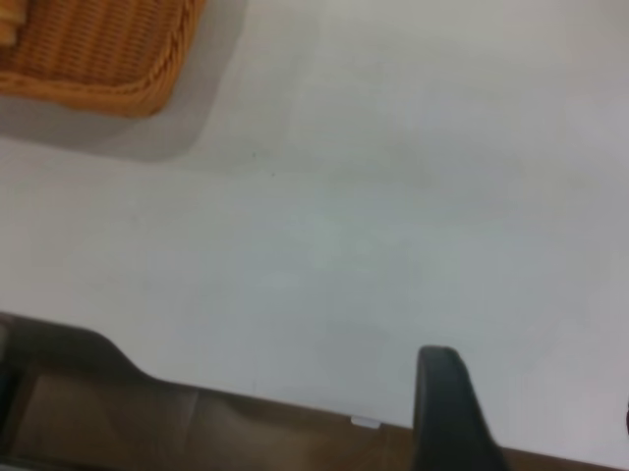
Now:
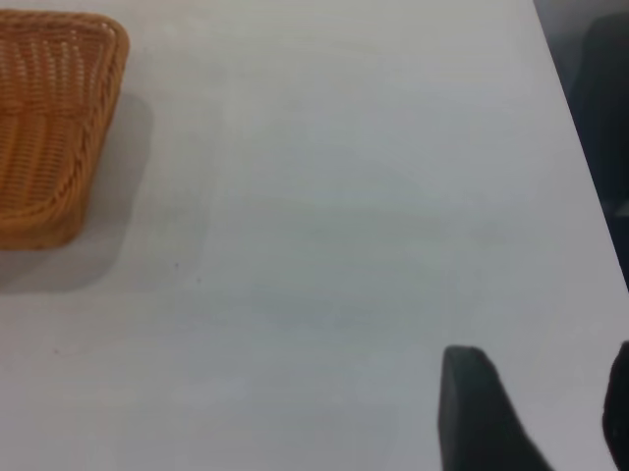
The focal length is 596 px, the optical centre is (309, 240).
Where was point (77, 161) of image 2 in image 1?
[173, 42]
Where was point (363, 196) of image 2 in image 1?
[454, 111]
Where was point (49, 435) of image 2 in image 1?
[124, 295]
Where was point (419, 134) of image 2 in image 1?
[530, 49]
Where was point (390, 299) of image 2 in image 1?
[458, 225]
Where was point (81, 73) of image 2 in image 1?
out of view
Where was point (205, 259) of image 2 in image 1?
[284, 153]
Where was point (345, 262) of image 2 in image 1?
[421, 179]
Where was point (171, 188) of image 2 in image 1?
[260, 71]
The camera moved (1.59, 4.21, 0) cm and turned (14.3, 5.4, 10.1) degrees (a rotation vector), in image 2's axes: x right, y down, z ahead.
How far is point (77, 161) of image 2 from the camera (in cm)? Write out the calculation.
In image 1: (173, 42)
Lens distortion: small
Without the rotation = (173, 42) rotated by (-14.3, -5.4, -10.1) degrees = (100, 225)
Shift in y = 225 − 161 = 64 px
Pixels from centre = 225 − 240 = -15 px
Depth = (focal length × move down − pixels from centre × move ahead) / shift = (596 × 4.21 − (-15) × 0) / 64 = (2509.16 − 0) / 64 = 2509.16 / 64 = 39.2 cm
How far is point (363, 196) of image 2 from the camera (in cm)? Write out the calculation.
In image 1: (454, 111)
Lens distortion: small
Without the rotation = (454, 111) rotated by (-14.3, -5.4, -10.1) degrees = (382, 244)
Shift in y = 244 − 196 = 48 px
Pixels from centre = 244 − 240 = 4 px
Depth = (focal length × move down − pixels from centre × move ahead) / shift = (596 × 4.21 − 4 × 0) / 48 = (2509.16 − 0) / 48 = 2509.16 / 48 = 52.3 cm
